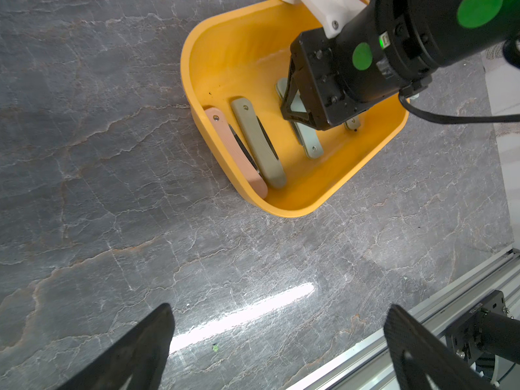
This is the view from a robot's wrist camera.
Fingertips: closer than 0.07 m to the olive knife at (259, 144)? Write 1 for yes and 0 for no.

0

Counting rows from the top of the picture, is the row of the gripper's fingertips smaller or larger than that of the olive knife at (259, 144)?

Larger.

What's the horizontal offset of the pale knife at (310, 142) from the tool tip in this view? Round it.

Right: 0.04 m.

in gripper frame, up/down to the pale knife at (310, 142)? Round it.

Up: 0.02 m.

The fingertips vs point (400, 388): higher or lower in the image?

Higher.

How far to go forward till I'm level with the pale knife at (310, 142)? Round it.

Approximately 0.20 m.

